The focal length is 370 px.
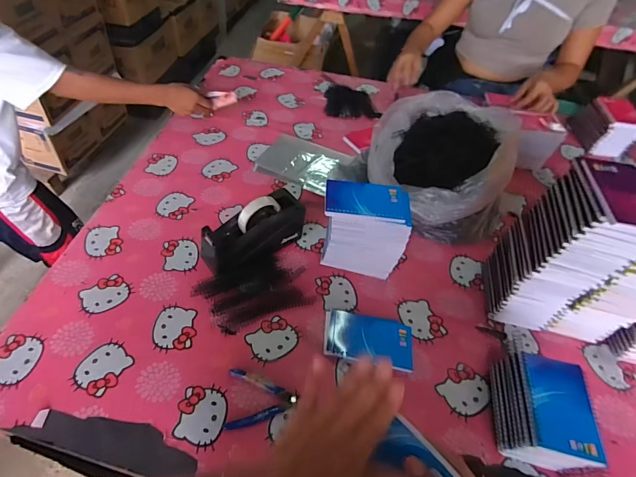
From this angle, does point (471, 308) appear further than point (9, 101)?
No

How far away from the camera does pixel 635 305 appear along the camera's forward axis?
634 millimetres

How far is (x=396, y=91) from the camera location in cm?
118.0

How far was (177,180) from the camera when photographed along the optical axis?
2.835 ft

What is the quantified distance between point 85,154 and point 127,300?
1.83 metres

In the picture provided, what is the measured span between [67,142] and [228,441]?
2009 millimetres

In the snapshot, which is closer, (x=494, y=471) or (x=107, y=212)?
(x=494, y=471)

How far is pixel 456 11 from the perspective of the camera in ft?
4.22

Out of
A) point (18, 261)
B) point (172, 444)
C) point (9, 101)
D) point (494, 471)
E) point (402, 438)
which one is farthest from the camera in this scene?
point (18, 261)

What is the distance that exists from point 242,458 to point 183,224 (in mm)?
468

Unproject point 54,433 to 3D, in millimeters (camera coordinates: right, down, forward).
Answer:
(-377, 279, 490)

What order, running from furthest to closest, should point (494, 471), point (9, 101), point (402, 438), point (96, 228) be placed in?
point (9, 101)
point (96, 228)
point (494, 471)
point (402, 438)

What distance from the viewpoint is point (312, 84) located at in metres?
1.24

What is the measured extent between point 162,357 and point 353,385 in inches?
15.15

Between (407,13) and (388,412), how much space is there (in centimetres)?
209.4

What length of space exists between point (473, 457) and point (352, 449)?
0.32 meters

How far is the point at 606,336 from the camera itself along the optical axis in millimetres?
715

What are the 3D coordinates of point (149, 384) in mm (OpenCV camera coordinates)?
(-265, 229, 556)

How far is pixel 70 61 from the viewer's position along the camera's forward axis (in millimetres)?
1813

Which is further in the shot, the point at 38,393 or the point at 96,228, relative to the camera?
the point at 96,228

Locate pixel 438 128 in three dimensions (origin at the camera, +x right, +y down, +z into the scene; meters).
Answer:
(0.260, -0.243, 0.856)

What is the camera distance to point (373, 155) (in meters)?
0.85

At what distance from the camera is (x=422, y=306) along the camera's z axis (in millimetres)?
728
